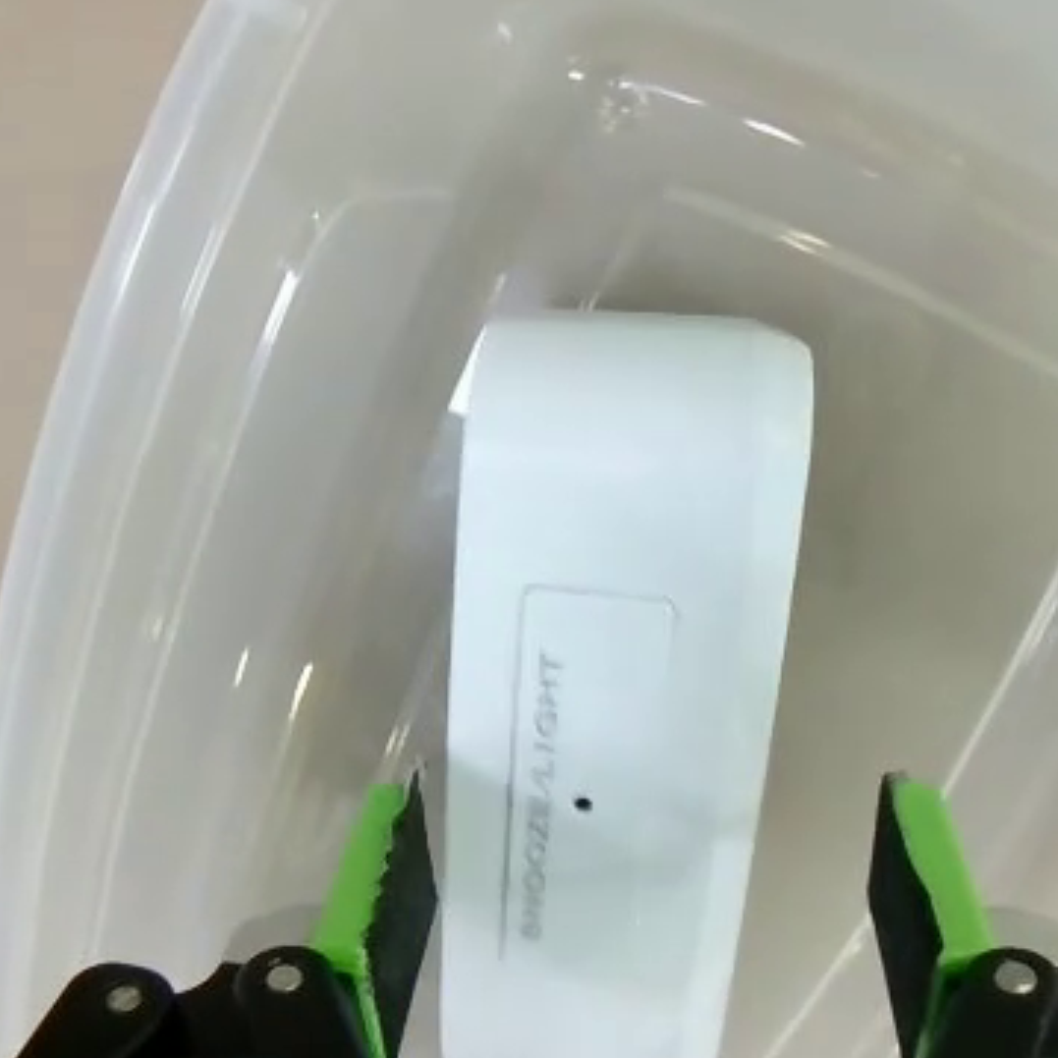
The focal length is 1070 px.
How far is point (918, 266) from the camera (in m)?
0.201
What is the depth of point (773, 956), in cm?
24.3
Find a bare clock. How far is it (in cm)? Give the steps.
Position in the image: (608, 711)
Opposite edges: (448, 682), (772, 723)
Size in pixels = √((772 - 448)² + (723 - 682)²) = 327 px
Real size ≈ 4.7 cm
Distance from the camera = focal length · real size / size in pixels = 1070 · 4.7 / 327 = 15.4 cm
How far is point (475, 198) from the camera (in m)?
0.204
